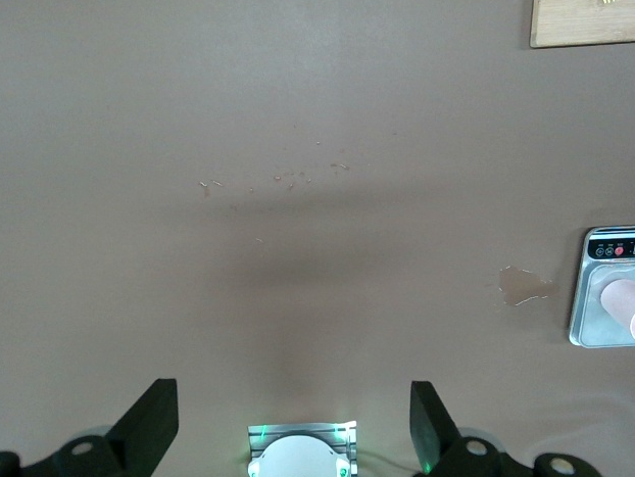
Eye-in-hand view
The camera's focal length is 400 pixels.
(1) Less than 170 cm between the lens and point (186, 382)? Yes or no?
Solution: yes
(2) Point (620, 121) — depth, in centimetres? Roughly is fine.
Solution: 55 cm
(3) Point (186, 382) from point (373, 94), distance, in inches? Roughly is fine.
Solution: 22 in
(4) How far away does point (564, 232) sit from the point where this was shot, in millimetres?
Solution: 599 mm
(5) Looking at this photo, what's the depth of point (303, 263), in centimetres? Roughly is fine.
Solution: 61 cm
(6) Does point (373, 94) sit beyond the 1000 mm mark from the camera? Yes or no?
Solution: no
